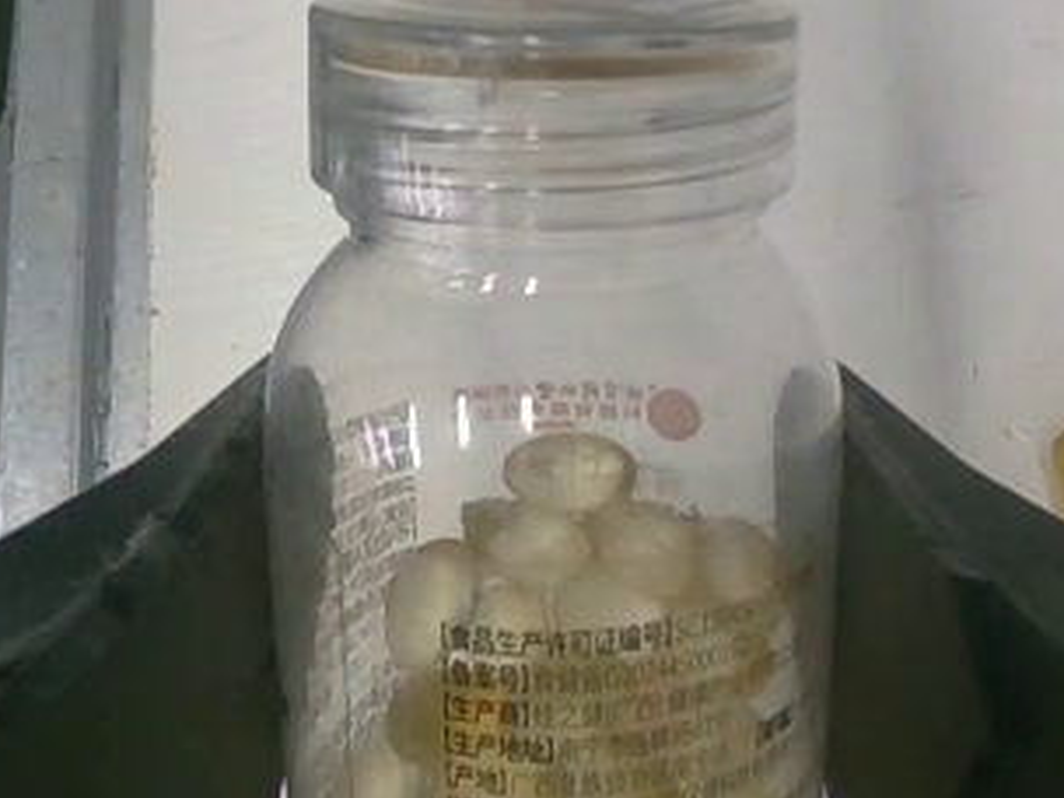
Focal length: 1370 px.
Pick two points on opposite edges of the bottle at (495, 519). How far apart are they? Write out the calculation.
Physical size ≈ 4.7 cm
Opposite edges: (271, 519), (834, 519)
Apparent size = 834 - 271 = 563 px
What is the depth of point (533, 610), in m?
0.100
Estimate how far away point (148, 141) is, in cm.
35.6
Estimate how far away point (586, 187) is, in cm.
9.7
